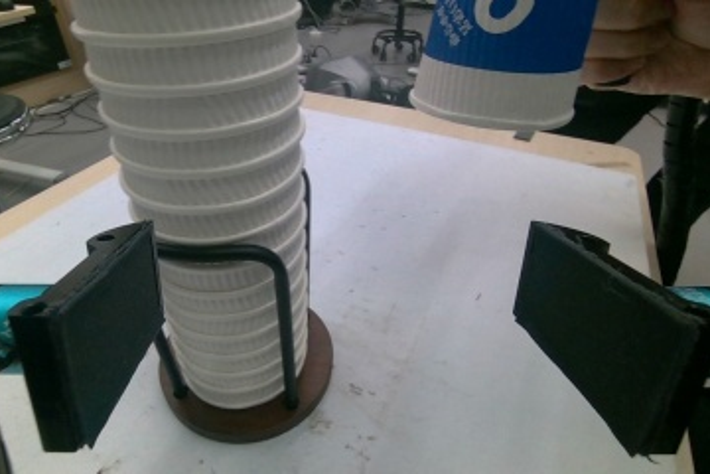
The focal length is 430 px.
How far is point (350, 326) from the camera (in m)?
0.297
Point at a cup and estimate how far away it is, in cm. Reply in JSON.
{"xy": [503, 48], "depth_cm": 17.7}
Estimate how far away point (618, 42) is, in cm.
23.1
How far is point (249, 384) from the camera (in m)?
0.223
